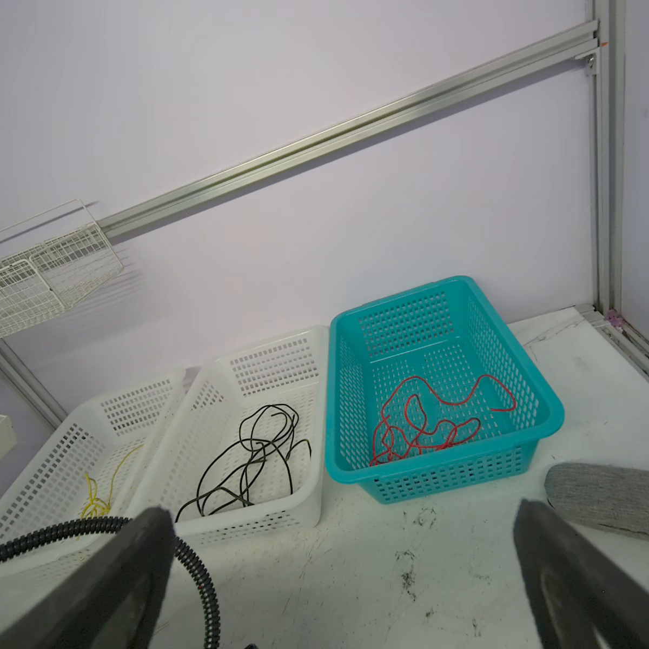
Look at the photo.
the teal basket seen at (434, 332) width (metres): 0.26
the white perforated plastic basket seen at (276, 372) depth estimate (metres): 0.72
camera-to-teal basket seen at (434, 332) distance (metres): 0.69
